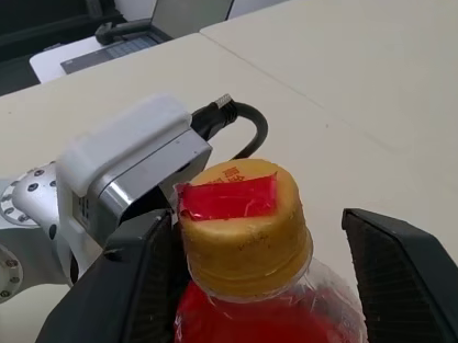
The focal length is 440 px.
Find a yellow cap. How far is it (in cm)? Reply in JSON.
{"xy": [244, 258], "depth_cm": 8.7}
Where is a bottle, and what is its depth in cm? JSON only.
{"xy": [270, 333], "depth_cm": 10.8}
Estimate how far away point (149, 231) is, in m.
0.08
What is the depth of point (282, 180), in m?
0.09
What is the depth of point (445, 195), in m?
0.35
